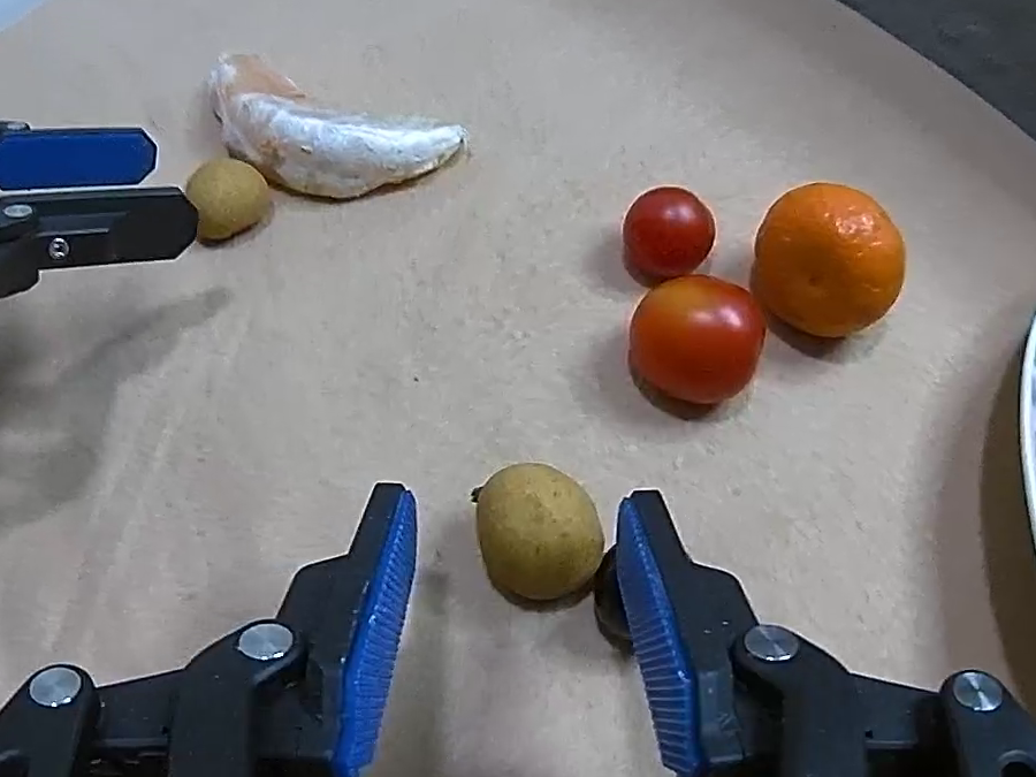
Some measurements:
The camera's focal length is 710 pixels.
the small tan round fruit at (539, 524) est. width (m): 0.025
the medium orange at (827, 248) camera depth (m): 0.162
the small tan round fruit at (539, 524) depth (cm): 13.7
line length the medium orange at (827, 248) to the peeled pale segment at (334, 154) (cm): 14.3
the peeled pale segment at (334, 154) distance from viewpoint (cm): 20.8
